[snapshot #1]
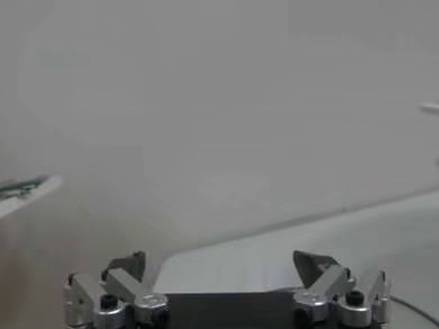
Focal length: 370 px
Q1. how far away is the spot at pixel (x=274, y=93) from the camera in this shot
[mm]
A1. Its depth is about 642 mm.

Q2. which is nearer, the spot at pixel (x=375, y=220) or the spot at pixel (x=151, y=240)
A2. Pretty sure it's the spot at pixel (x=375, y=220).

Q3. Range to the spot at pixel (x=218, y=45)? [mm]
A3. Somewhere near 633 mm.

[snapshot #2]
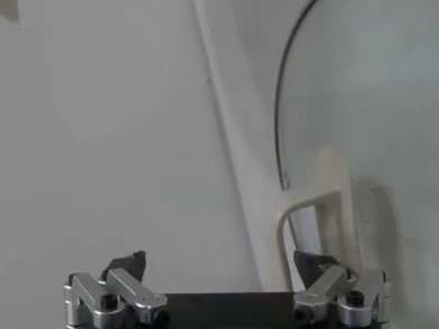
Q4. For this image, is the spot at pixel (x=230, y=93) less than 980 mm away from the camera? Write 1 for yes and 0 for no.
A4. 1

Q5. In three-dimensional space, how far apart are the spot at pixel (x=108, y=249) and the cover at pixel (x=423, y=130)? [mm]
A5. Approximately 479 mm.

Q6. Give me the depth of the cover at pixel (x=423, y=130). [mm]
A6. Roughly 166 mm.

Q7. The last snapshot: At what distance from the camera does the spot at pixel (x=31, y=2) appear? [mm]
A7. It's roughly 488 mm from the lens.

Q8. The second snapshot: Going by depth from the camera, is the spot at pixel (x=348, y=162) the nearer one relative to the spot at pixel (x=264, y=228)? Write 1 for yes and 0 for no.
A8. 1

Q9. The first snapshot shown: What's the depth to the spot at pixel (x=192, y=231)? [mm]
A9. Approximately 700 mm.

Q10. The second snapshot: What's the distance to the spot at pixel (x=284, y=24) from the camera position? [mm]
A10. It's 270 mm away.

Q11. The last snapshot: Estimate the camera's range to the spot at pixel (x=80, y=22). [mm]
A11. I'd estimate 504 mm.

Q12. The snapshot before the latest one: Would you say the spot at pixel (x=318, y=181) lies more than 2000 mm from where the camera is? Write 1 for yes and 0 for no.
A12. 0

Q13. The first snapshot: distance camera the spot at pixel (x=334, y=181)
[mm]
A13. 664 mm.

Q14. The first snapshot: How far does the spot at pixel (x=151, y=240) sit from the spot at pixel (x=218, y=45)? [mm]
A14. Best guess: 380 mm.

